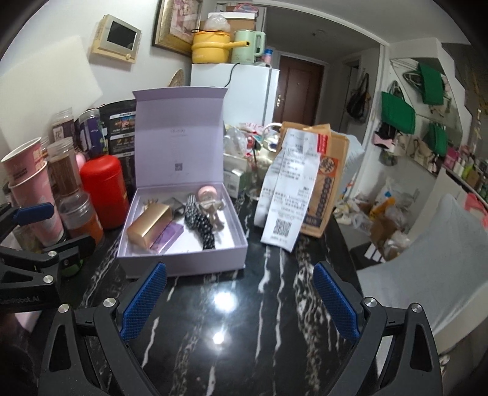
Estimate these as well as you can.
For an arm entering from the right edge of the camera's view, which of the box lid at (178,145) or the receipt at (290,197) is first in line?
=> the receipt
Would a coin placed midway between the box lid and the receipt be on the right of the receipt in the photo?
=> no
